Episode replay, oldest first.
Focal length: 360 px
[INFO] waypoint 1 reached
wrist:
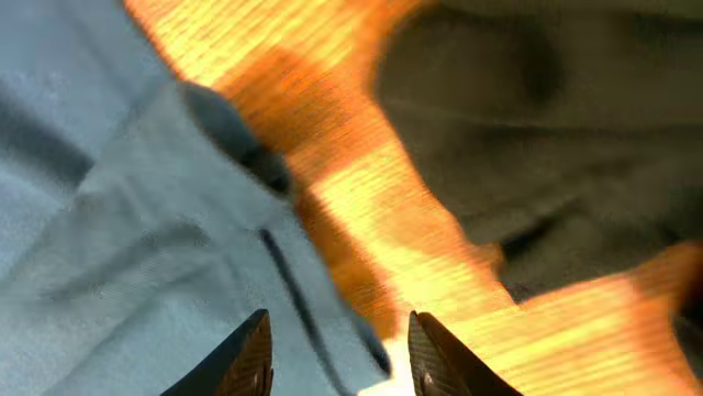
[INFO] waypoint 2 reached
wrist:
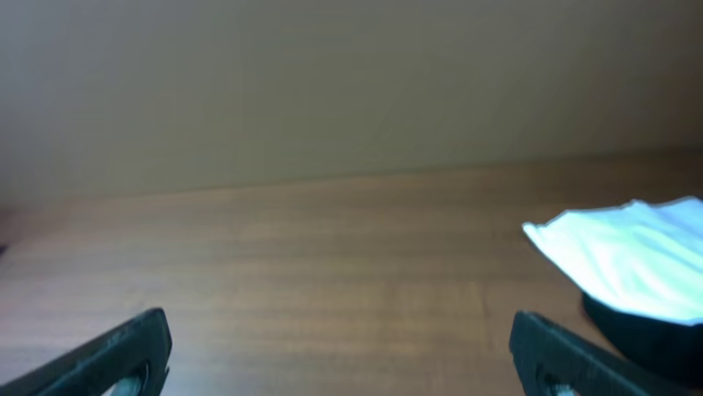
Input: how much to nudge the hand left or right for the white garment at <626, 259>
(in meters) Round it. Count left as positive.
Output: -0.30
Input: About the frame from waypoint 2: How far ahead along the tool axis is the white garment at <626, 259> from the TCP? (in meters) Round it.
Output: 0.26
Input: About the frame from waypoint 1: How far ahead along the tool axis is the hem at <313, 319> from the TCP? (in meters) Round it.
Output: 0.04
